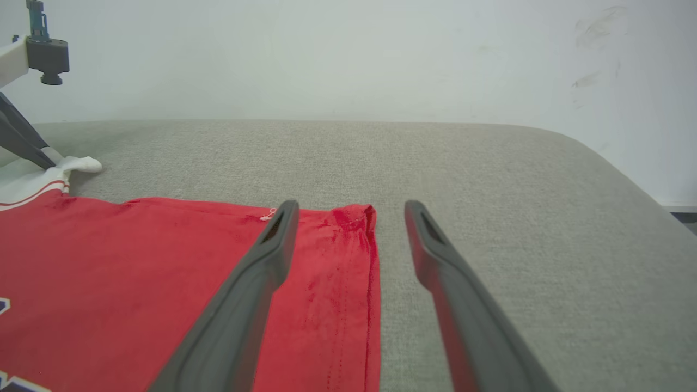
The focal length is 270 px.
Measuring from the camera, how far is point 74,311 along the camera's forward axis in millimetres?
156

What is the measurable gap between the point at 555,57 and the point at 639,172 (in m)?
0.397

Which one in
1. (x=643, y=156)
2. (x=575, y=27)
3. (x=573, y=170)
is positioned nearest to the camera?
(x=573, y=170)

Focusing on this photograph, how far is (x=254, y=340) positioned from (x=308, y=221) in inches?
5.55

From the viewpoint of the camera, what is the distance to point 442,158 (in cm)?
28.9

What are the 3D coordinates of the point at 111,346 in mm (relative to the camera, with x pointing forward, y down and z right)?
(143, 86, -132)

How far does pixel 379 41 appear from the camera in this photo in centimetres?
46.1

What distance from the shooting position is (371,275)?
174 millimetres

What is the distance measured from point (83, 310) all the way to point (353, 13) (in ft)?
1.626

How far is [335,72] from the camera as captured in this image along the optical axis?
1.632 ft

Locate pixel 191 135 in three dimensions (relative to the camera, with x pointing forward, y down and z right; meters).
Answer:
(0.344, -0.075, -0.201)

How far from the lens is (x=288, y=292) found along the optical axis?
16.5cm

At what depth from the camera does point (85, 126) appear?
1.282 ft

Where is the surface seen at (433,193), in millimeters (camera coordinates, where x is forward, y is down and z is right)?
(240, 0, 79)

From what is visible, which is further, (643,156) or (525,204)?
(643,156)

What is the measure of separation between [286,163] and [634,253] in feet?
1.012

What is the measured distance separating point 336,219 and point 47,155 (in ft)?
1.055

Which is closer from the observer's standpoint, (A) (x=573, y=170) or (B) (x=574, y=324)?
(B) (x=574, y=324)

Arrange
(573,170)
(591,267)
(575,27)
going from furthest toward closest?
(575,27) > (573,170) > (591,267)

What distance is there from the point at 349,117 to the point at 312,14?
18.9 cm

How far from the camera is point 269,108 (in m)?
0.547

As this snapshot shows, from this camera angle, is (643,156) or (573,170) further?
(643,156)

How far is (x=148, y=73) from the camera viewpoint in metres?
0.520
